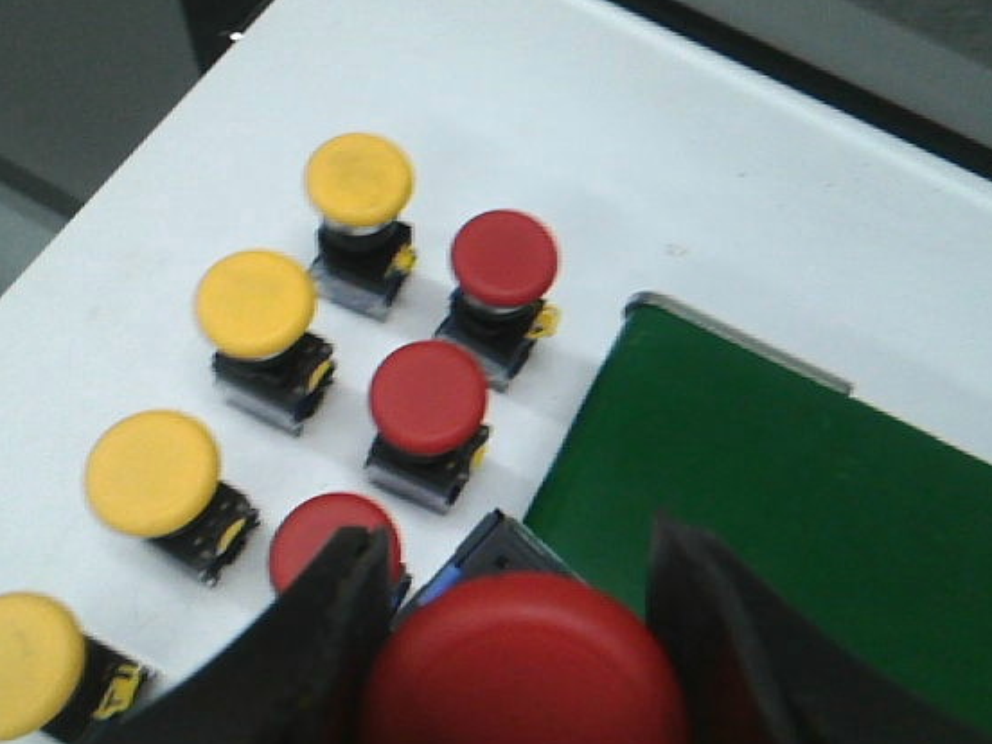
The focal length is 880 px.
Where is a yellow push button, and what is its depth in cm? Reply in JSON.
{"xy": [360, 177], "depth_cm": 30.8}
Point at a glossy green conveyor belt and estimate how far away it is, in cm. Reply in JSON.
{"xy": [935, 563], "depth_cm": 28.0}
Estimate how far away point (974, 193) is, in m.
0.431
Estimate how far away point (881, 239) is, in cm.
41.4
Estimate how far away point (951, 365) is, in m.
0.391
